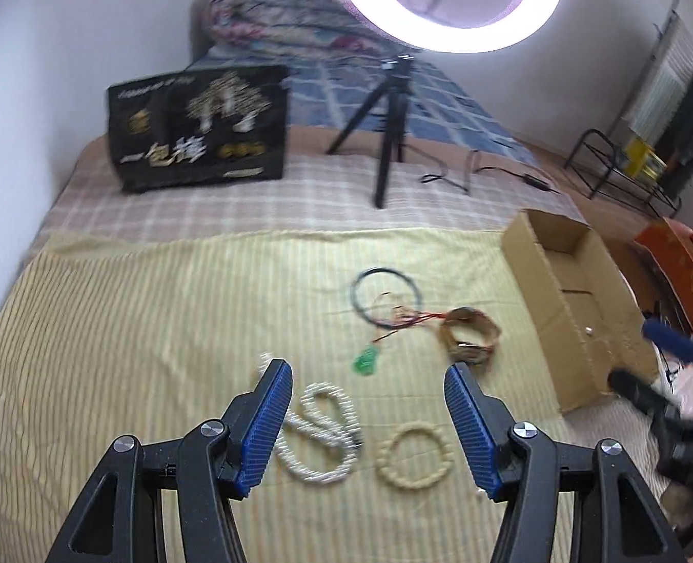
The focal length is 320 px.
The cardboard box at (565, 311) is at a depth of 26.3 cm.
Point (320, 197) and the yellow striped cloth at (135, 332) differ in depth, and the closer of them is the yellow striped cloth at (135, 332).
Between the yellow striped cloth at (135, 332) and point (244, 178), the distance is 23.4 cm.
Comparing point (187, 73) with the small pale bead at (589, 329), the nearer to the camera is point (187, 73).
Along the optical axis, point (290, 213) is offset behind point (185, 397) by 14.4 cm.
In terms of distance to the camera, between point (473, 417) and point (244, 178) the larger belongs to point (244, 178).
